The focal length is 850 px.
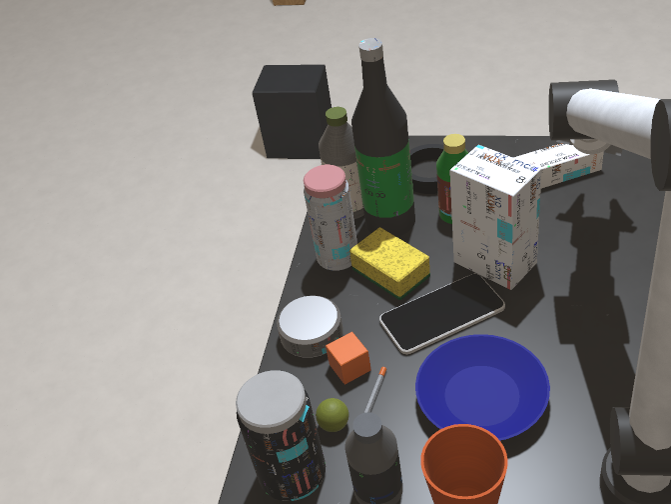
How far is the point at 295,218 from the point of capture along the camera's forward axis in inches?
100.91

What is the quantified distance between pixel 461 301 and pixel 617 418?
1.075ft

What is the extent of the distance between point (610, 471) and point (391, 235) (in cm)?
44.8

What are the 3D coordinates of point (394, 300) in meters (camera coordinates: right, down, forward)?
(0.081, 0.066, 1.159)

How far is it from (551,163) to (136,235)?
5.360ft

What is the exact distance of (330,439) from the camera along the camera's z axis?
1010mm

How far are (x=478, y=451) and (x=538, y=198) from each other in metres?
0.359

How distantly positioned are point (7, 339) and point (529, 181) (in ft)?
5.804

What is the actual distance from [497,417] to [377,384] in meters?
0.152

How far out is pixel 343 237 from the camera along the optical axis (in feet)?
3.834

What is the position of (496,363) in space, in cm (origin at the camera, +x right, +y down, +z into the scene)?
(20.1, 13.9, 105.1)

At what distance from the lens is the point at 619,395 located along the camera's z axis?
3.288 feet

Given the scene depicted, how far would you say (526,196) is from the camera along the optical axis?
1060 mm

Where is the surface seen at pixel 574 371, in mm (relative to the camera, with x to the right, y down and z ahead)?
(293, 146, 1035)

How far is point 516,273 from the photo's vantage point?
1.135 meters

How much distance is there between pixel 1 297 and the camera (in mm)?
2477

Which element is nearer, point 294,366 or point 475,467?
point 475,467

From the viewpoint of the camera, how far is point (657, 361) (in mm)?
746

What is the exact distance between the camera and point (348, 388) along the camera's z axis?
41.78 inches
